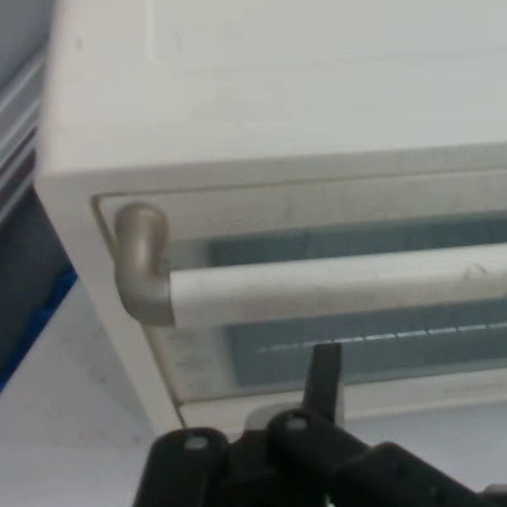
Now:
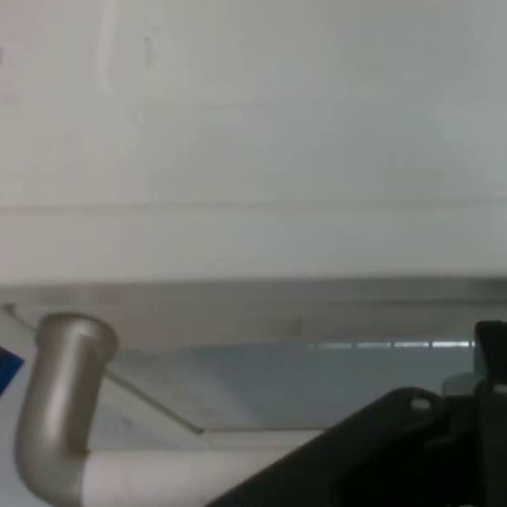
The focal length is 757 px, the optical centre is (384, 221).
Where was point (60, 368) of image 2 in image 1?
[138, 231]
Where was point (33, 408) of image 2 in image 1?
[124, 253]
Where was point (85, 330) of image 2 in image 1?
[150, 213]
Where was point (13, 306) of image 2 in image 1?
[98, 199]
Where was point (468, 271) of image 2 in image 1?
[407, 144]
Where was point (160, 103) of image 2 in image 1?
[191, 66]
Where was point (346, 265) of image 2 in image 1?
[330, 146]
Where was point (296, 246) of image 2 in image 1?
[296, 138]
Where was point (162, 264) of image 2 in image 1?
[209, 152]
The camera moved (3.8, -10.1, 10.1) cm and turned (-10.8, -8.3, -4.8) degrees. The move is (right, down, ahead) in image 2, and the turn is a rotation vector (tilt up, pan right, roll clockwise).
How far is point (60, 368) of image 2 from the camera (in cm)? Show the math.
Same point in image 1: (138, 231)
Lens distortion: small
Without the rotation = (138, 231) rotated by (10.8, 8.3, 4.8) degrees = (258, 73)
Disparity in y = 73 - 368 = -295 px
Pixels from centre = 73 - 221 = -148 px
Depth = (focal length · move down - pixels from centre · move ahead) / disparity = (757 · (-10.1) - (-148) · 10.1) / (-295) = (-7645.7 - (-1494.8)) / (-295) = -6150.9 / (-295) = 20.9 cm
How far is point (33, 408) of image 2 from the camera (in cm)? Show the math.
Same point in image 1: (124, 253)
Lens distortion: small
Without the rotation = (124, 253) rotated by (10.8, 8.3, 4.8) degrees = (244, 94)
Disparity in y = 94 - 408 = -314 px
Pixels from centre = 94 - 221 = -127 px
Depth = (focal length · move down - pixels from centre · move ahead) / disparity = (757 · (-10.1) - (-127) · 10.1) / (-314) = (-7645.7 - (-1282.7)) / (-314) = -6363 / (-314) = 20.3 cm
